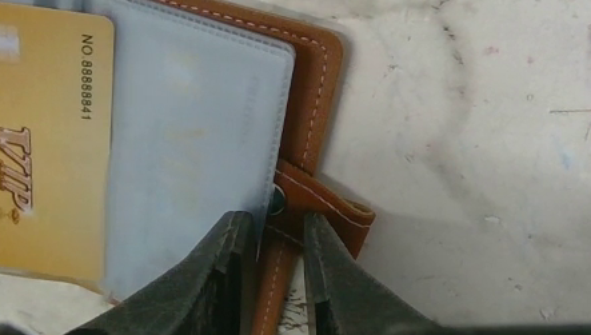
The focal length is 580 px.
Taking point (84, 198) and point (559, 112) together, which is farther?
point (84, 198)

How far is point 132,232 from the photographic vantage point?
0.169 m

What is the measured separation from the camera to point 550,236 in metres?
0.140

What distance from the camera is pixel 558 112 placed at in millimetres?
130

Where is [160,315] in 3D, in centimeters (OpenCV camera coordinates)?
(-1.9, 2.1, 8.2)

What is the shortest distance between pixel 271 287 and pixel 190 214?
0.031 m

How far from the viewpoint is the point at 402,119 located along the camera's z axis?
14.2 cm

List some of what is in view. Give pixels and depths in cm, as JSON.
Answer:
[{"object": "gold credit card", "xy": [16, 150], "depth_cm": 16.1}, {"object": "brown card holder", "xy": [318, 83], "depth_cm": 14.3}]

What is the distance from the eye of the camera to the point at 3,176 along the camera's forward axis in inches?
6.49

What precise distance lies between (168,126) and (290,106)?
0.033 m

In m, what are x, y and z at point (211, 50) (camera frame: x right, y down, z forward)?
(-0.021, -0.029, 0.142)

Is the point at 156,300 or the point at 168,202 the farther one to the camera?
the point at 168,202

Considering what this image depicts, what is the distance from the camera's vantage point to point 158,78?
149mm

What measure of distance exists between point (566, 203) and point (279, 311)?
0.275 ft

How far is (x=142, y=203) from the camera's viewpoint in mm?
164

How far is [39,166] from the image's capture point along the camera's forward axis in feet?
0.536

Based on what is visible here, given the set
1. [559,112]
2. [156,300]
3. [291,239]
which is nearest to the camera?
[156,300]

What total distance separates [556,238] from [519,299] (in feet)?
0.064
